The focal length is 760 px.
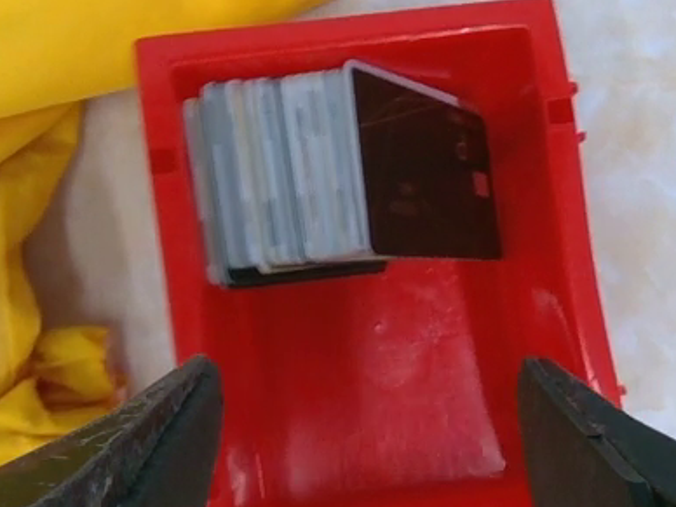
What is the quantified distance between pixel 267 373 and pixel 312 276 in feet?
0.197

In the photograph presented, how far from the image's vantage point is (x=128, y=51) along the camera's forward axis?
0.813 ft

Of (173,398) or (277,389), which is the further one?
(277,389)

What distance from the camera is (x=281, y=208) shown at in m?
0.212

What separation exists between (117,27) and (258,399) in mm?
135

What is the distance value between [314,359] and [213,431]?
5.52 inches

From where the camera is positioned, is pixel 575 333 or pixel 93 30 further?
pixel 93 30

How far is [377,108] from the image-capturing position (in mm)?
216

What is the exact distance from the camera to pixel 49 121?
258mm

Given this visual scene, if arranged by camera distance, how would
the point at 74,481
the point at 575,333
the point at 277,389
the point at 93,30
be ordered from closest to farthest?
the point at 74,481
the point at 575,333
the point at 93,30
the point at 277,389

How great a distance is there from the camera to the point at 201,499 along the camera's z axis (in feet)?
0.434

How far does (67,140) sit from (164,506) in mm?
195

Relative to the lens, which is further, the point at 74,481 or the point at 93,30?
the point at 93,30

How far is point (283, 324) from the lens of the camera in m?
0.280

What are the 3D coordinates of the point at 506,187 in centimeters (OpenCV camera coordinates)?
(5.6, -2.2, 24.8)

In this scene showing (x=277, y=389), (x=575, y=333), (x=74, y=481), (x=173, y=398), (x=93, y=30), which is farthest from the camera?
(x=277, y=389)

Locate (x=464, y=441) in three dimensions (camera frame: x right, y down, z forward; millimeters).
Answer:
(47, 70, 277)

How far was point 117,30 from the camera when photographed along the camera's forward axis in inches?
9.66

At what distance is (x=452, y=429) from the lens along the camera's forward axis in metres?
0.278

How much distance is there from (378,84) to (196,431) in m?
0.123

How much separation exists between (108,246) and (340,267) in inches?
3.92

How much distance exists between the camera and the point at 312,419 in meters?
0.278

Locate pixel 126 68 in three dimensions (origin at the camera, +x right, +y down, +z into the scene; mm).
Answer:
(-68, -60, 250)
